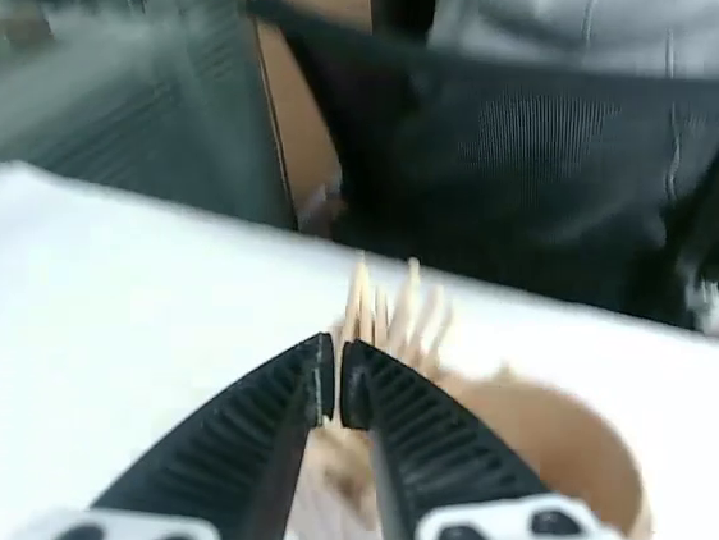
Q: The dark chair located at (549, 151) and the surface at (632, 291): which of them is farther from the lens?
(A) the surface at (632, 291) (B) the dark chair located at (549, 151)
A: A
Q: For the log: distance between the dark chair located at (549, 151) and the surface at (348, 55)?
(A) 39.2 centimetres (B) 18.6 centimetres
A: B
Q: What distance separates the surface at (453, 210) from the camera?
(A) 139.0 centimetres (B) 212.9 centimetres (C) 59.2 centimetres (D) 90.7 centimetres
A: C
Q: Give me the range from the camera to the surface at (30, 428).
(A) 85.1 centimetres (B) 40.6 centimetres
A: B
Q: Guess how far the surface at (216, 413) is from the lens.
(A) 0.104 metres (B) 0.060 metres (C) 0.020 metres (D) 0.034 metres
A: A
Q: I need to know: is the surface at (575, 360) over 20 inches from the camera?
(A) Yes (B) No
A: B
